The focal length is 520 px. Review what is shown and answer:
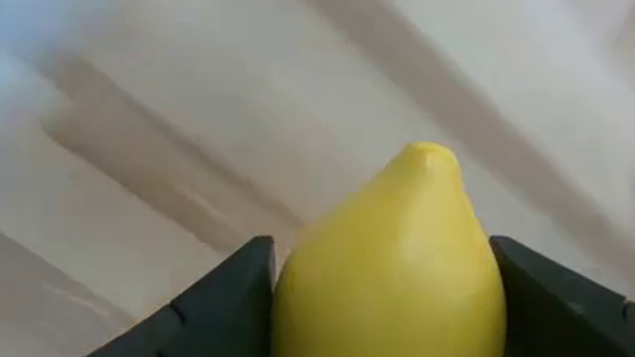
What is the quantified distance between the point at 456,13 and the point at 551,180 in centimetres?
7.2

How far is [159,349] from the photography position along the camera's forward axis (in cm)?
6.2

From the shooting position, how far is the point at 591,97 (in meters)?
0.19

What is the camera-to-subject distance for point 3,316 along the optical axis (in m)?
0.16

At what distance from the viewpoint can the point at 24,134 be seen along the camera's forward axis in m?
0.15

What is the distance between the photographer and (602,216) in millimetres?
197

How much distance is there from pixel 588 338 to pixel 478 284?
19 millimetres

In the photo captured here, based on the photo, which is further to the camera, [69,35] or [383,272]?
[69,35]

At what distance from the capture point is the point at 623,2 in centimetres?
18.6

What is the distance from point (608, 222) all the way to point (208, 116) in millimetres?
158

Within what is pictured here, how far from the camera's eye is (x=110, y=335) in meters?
0.17

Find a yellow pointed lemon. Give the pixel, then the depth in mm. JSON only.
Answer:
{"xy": [391, 303], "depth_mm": 80}

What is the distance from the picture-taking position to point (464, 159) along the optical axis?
0.18 meters

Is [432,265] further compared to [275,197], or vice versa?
[275,197]

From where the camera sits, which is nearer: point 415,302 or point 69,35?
point 415,302

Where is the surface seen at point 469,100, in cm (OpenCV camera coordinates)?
(5.4, -2.8, 17.9)

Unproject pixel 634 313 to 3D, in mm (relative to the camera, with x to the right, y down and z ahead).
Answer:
(45, 19, 71)
